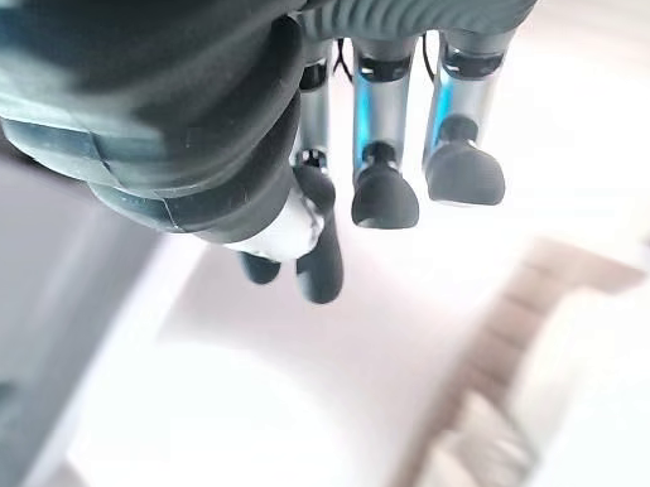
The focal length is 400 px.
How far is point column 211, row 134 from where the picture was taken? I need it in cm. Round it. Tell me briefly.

I'd estimate 6 cm.

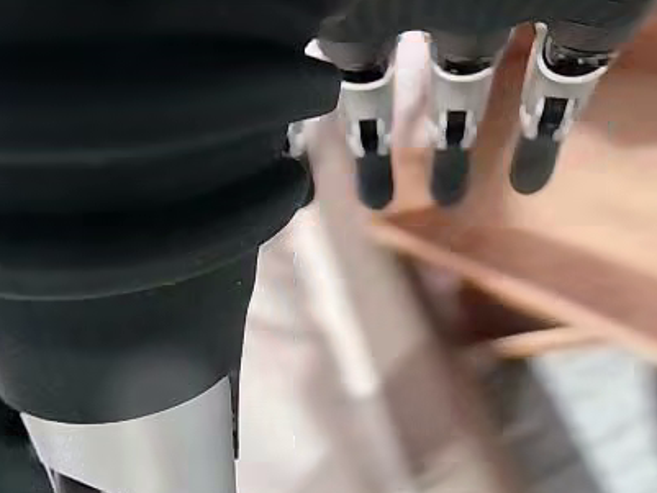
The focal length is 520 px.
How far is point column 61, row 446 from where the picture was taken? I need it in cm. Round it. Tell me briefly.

I'd estimate 6 cm.

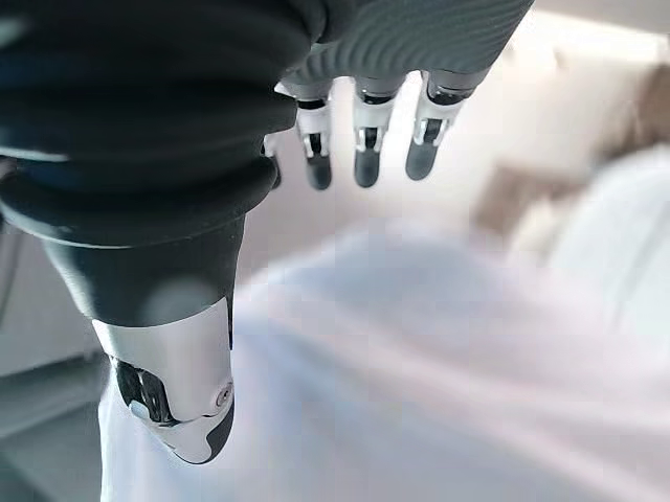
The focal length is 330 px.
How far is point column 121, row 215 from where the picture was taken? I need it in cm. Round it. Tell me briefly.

I'd estimate 5 cm.

